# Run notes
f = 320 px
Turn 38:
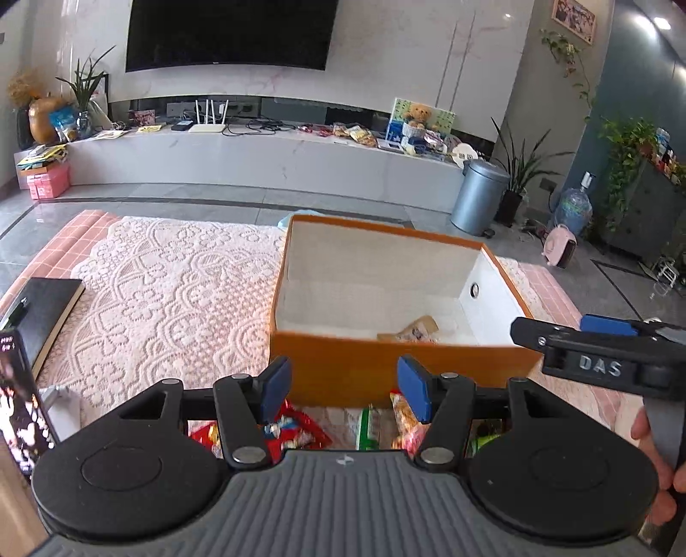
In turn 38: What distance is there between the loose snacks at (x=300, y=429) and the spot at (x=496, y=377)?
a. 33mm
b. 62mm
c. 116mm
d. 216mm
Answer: d
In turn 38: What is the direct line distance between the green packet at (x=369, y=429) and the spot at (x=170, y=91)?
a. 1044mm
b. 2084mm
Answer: b
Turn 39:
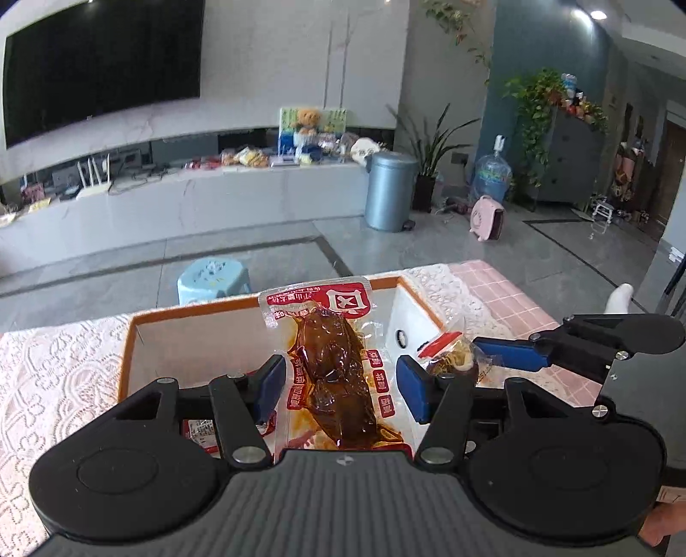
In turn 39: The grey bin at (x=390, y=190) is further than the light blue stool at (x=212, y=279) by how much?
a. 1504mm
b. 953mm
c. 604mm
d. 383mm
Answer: c
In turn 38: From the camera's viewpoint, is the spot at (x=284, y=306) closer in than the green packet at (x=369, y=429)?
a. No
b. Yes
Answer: a
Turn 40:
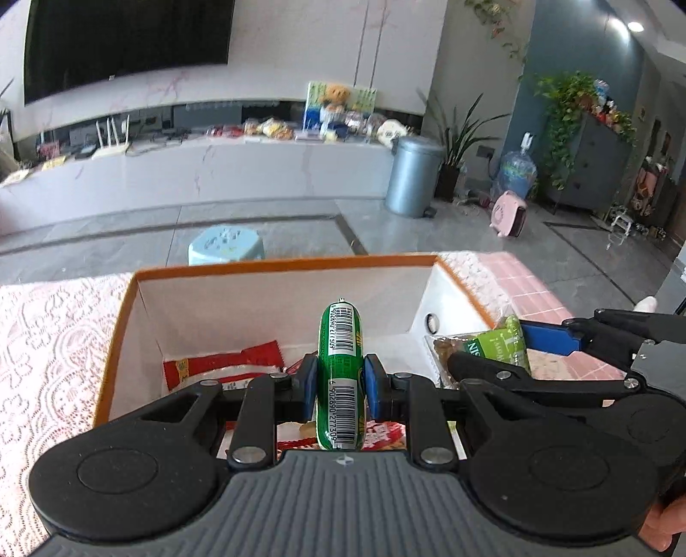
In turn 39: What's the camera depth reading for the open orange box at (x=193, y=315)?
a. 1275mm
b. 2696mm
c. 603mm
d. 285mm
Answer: d
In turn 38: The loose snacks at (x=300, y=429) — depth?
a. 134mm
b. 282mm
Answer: b
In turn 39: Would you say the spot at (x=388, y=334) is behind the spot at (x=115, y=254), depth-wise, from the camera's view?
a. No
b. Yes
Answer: a
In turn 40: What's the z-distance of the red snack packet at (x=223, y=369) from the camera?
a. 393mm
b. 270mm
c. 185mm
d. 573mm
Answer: b
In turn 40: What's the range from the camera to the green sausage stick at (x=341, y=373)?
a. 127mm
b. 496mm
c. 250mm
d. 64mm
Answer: a
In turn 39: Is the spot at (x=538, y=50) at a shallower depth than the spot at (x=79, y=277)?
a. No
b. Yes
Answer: a
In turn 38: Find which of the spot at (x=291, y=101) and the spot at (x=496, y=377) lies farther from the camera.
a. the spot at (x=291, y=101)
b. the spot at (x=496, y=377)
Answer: a
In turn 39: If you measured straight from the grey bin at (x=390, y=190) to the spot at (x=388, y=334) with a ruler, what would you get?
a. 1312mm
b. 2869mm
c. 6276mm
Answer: a
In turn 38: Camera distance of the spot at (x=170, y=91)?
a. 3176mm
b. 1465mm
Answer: b
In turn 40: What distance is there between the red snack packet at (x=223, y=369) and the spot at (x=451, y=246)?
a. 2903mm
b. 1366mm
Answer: b
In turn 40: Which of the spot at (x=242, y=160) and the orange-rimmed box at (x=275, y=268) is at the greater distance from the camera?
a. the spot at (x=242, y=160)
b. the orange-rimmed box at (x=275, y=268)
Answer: a
